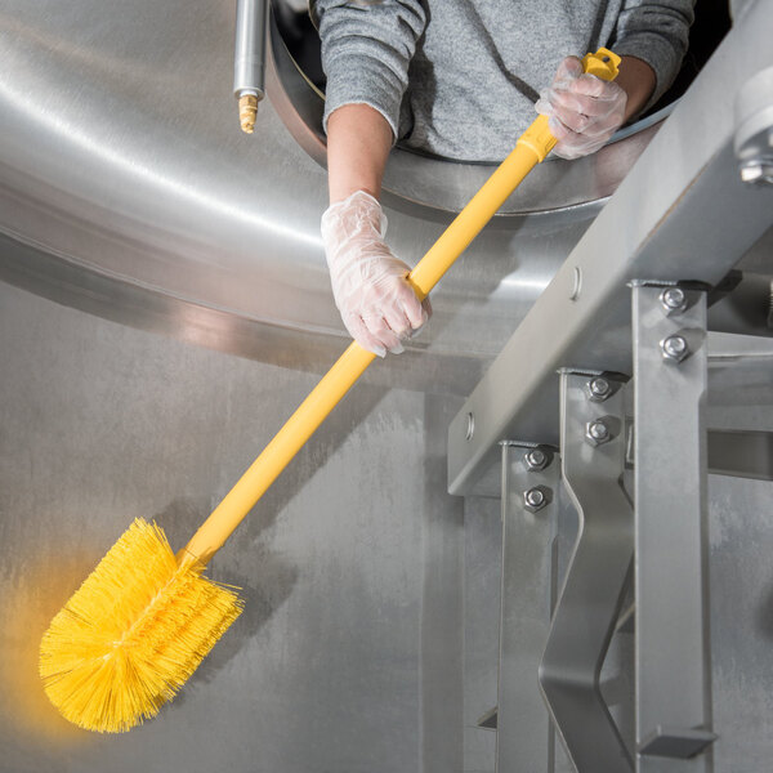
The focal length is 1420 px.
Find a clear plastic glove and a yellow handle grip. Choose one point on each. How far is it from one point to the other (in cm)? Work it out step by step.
Clear plastic glove: pixel (370, 277), depth ≈ 128.5 cm
Yellow handle grip: pixel (357, 354), depth ≈ 132.7 cm
Offset in the image plane ≈ 7.0 cm
Depth offset = 132.7 - 128.5 = 4.2 cm
Total distance = √(offset in the image plane² + depth offset²) = √(7.0² + 4.2²) = 8.2 cm
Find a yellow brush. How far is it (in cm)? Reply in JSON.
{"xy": [169, 590], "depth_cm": 134.4}
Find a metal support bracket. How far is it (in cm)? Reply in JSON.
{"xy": [670, 530], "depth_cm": 106.7}
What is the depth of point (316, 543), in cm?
147.4
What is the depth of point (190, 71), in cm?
142.6
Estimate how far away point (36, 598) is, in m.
1.369
